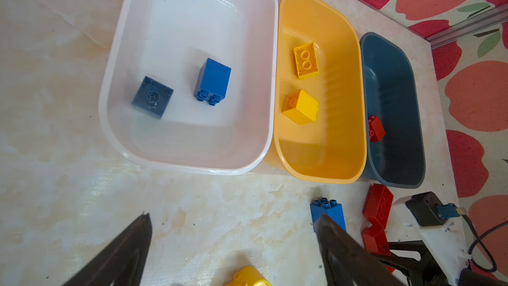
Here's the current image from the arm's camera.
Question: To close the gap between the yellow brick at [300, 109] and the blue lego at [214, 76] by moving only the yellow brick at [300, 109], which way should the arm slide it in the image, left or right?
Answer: left

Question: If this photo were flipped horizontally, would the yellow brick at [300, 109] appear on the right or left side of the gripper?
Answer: left

